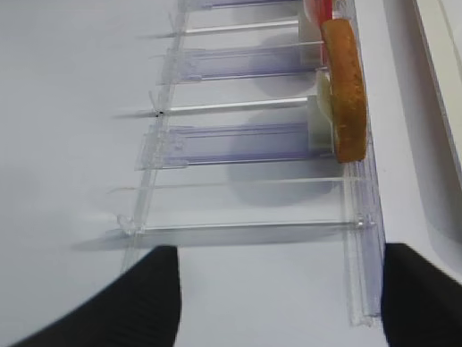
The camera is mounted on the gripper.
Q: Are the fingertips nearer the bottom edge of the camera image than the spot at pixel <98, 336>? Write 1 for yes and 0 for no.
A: 0.
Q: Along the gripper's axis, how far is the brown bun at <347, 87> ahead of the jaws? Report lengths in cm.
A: 15.9 cm.
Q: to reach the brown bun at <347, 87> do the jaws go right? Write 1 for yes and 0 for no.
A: 1
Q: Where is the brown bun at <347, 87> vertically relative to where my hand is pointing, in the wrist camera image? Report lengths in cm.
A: Up 2.3 cm.
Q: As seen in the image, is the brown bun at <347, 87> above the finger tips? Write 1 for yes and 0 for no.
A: 1.
